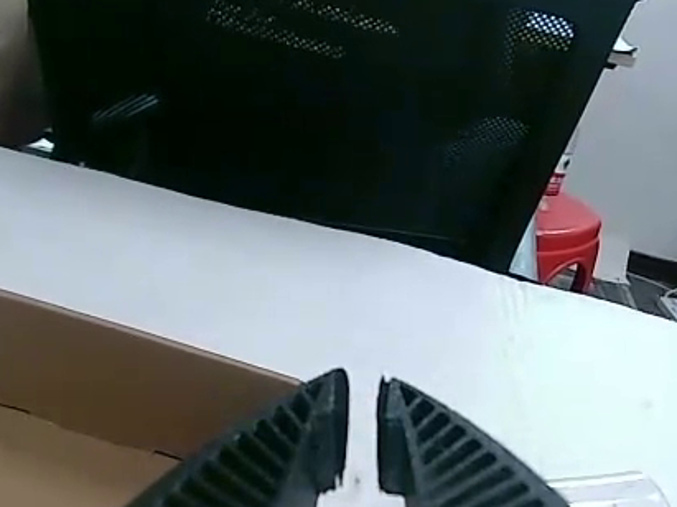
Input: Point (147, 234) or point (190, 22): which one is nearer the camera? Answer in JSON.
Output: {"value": "point (147, 234)"}
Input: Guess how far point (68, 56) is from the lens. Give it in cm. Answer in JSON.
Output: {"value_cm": 60.4}
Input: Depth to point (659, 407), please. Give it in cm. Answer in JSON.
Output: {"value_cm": 37.3}
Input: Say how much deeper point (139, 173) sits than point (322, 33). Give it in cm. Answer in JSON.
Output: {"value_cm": 10.1}
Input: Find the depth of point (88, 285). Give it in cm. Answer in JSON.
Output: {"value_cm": 38.9}
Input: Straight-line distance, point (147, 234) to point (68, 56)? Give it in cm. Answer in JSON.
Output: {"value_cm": 23.9}
